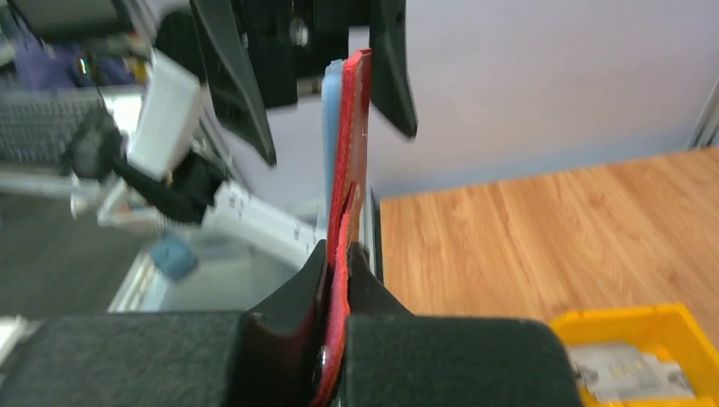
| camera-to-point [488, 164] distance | 83 centimeters. |
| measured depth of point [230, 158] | 81 centimeters. |
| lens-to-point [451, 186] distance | 87 centimeters. |
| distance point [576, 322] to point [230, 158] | 71 centimeters. |
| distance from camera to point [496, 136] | 78 centimeters. |
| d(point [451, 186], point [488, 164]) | 10 centimeters. |
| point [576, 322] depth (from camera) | 49 centimeters. |
